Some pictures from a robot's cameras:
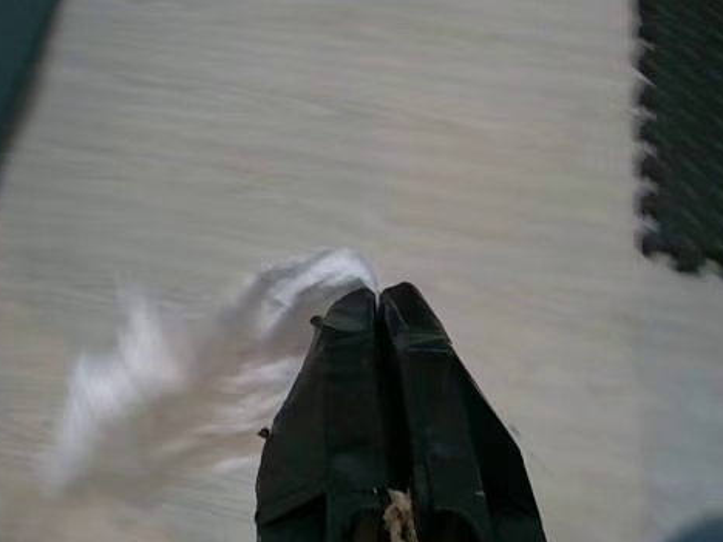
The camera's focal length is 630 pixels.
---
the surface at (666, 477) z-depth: 71.9 centimeters.
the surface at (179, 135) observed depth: 87.0 centimeters.
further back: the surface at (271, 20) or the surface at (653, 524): The surface at (271, 20).
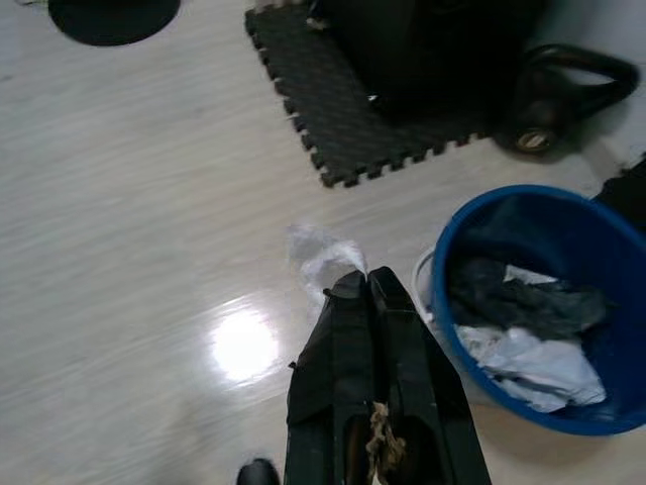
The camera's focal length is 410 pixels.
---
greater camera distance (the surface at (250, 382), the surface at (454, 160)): The surface at (454, 160).
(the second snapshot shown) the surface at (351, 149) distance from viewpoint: 89.1 centimeters.
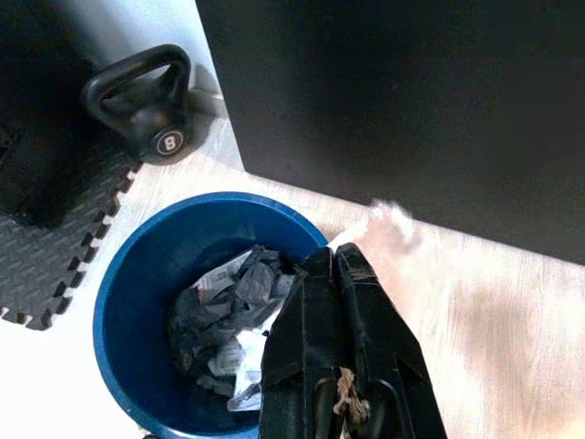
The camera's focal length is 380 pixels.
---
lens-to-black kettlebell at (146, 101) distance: 74.7 centimeters.
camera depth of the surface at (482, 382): 63.7 centimeters.
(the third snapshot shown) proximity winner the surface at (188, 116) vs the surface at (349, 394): The surface at (349, 394).
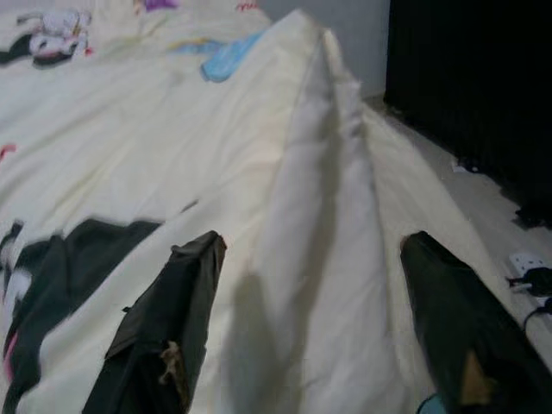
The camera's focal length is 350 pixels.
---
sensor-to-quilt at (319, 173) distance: 20.2 centimeters.
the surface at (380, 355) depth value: 15.9 centimeters.
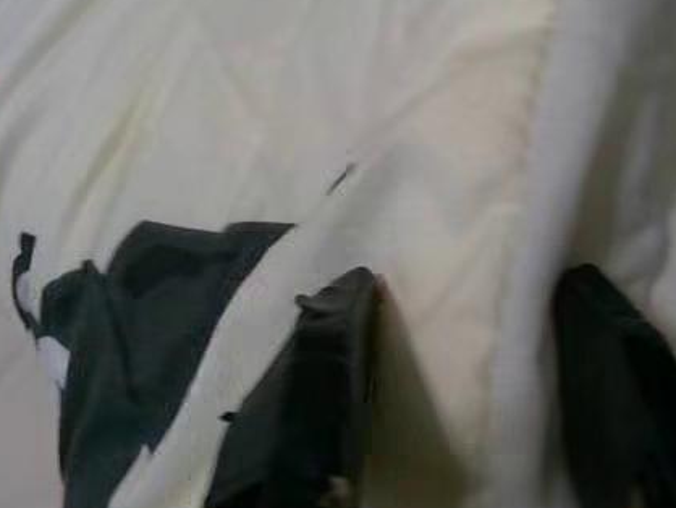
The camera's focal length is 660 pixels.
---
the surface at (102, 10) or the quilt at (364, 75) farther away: The surface at (102, 10).
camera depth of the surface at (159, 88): 19.9 centimeters.
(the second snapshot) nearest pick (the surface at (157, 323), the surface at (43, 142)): The surface at (157, 323).
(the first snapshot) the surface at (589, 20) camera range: 93.1 centimeters.
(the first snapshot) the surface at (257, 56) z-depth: 91.7 centimeters.
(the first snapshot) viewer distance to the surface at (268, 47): 92.2 centimeters.
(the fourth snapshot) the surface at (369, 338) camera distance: 16.3 centimeters.
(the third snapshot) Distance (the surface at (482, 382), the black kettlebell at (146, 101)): 81.5 centimeters.
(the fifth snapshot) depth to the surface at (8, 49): 26.3 centimeters.
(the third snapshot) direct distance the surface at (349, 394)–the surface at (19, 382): 83.9 centimeters.
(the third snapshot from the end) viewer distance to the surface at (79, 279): 74.6 centimeters.
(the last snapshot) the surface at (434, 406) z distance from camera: 9.4 centimeters.
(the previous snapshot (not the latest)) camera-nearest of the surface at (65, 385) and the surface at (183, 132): The surface at (65, 385).
